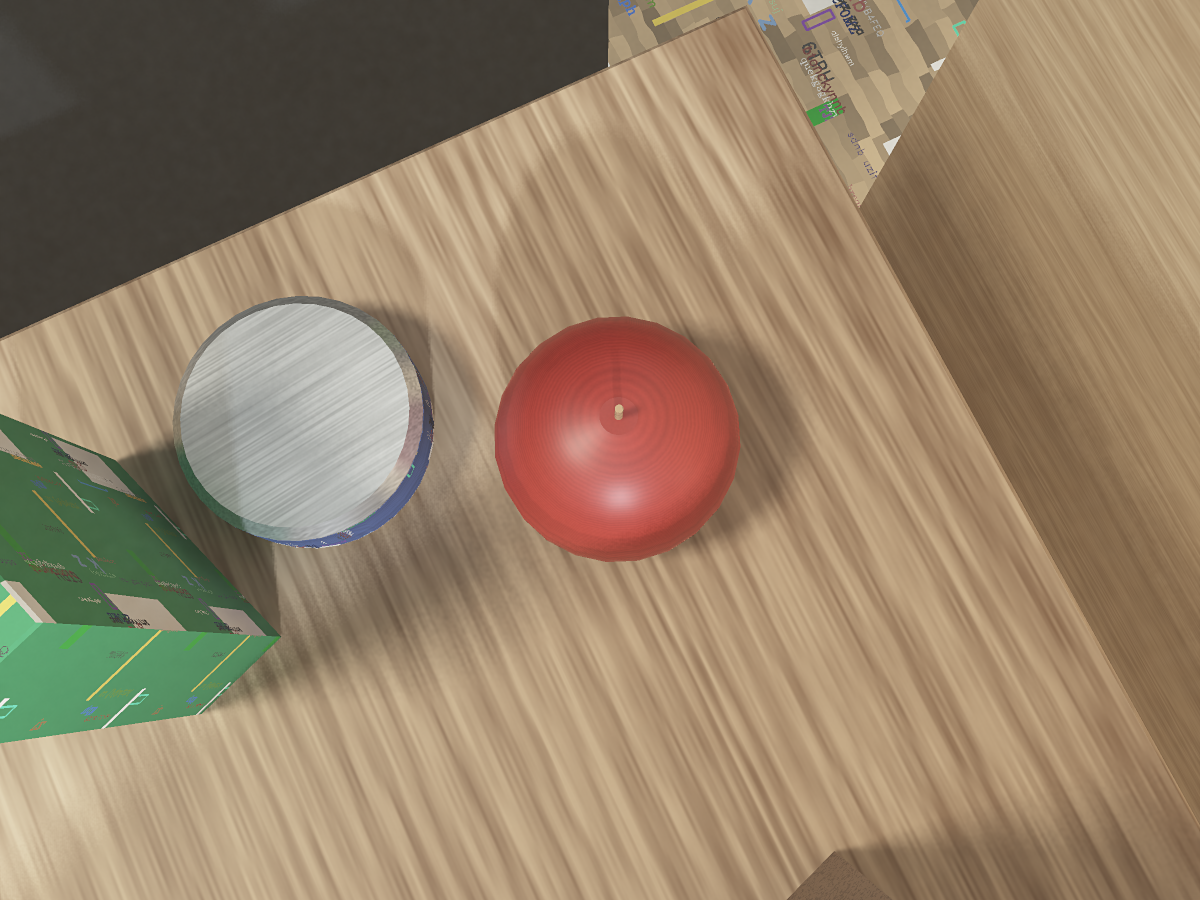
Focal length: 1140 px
<question>The spot at pixel (227, 645) from the can at (303, 422), distance, in millimeters?</question>
<answer>The estimated distance from the can at (303, 422) to the spot at pixel (227, 645) is 77 mm.</answer>
<question>What is the distance between the camera and the can at (303, 422), in millimeters?</question>
<answer>Seen from the camera, the can at (303, 422) lies at a depth of 383 mm.</answer>
<question>What's the depth to the spot at pixel (704, 466), in millimeters?</question>
<answer>From the viewpoint of this photo, the spot at pixel (704, 466) is 351 mm away.</answer>
<question>please estimate depth for the spot at pixel (199, 874)
In millimeters, please.</question>
<answer>The camera sees the spot at pixel (199, 874) at a depth of 390 mm.</answer>
<question>I'd like the distance from the camera to the spot at pixel (55, 732). In millimeters, please.</question>
<answer>The distance from the camera to the spot at pixel (55, 732) is 290 mm.</answer>
<question>Using depth, how far is the spot at pixel (704, 466) from the spot at pixel (199, 874), in millimeters?</question>
<answer>The Euclidean distance from the spot at pixel (704, 466) to the spot at pixel (199, 874) measures 223 mm.</answer>
<question>In this picture, how far from the camera is the spot at pixel (227, 645), in millimeters?</question>
<answer>The camera sees the spot at pixel (227, 645) at a depth of 356 mm.</answer>
